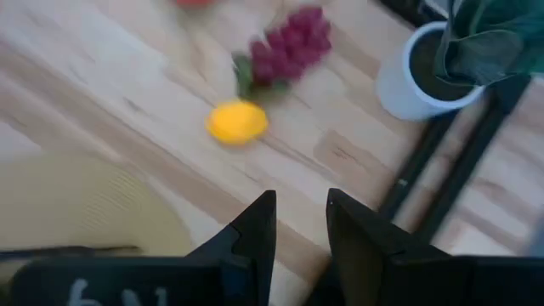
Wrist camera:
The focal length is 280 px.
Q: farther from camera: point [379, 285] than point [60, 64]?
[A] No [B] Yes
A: [A]
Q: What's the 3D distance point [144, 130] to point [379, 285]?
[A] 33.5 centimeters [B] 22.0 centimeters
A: [A]
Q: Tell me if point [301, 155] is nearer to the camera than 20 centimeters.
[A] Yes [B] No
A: [B]
